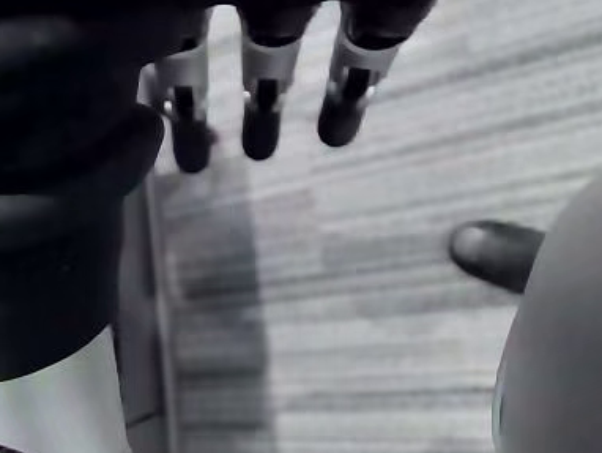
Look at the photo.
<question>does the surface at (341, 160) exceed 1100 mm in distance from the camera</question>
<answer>nope</answer>
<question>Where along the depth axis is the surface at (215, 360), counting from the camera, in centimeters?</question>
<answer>67.4 cm</answer>
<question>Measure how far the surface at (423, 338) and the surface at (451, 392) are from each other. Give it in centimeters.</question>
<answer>6.4 cm</answer>
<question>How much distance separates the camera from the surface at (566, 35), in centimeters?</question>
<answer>56.1 cm</answer>
